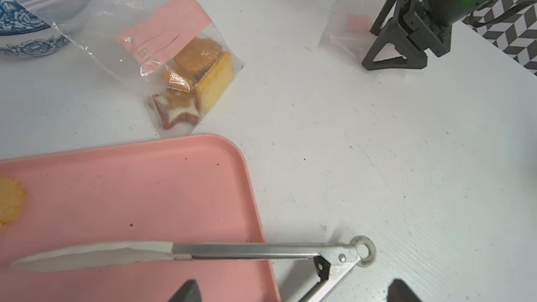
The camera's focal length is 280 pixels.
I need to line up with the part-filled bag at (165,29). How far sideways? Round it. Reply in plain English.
About 4 inches to the left.
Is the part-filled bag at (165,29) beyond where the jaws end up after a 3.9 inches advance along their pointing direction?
yep
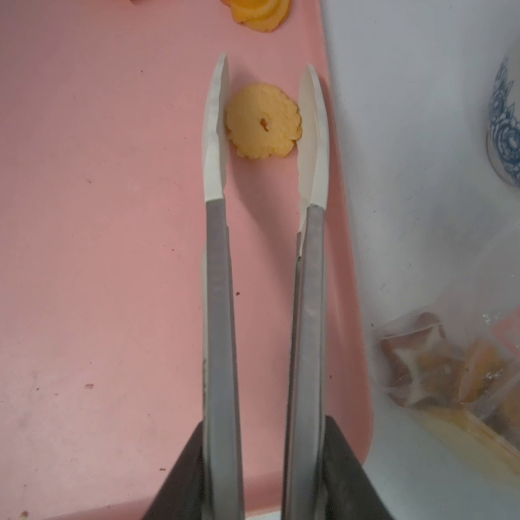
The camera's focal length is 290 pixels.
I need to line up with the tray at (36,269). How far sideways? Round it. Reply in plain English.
About 4 inches to the left.
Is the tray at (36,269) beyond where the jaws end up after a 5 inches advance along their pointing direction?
nope
